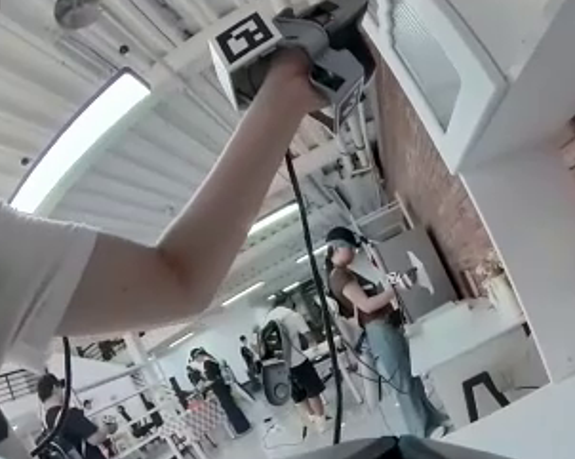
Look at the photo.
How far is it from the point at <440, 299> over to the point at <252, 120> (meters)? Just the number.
2.476
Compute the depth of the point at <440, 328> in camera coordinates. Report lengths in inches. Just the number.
55.6
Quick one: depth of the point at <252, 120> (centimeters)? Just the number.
30.6
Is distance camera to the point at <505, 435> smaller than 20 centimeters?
no
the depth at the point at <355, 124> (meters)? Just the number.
2.553
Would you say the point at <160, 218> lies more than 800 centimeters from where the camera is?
no
